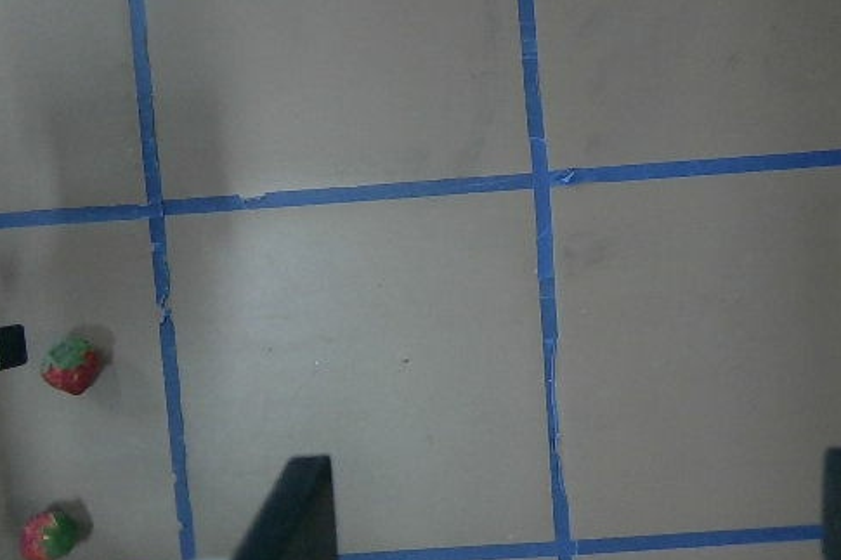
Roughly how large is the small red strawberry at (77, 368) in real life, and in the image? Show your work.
Actual span ~ 3.2 cm
Edges: (51, 351), (93, 379)
Apparent span = sqrt((93 - 51)**2 + (379 - 351)**2) = 50 px
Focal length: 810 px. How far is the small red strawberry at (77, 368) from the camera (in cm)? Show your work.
Depth = focal length * actual span / apparent span = 810 * 3.2 / 50 = 51.8 cm
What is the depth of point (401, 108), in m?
0.503
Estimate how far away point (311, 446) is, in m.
0.513
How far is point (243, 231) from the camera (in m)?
0.508
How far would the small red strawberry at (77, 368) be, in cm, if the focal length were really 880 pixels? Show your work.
Depth = focal length * actual span / apparent span = 880 * 3.2 / 50 = 56.3 cm
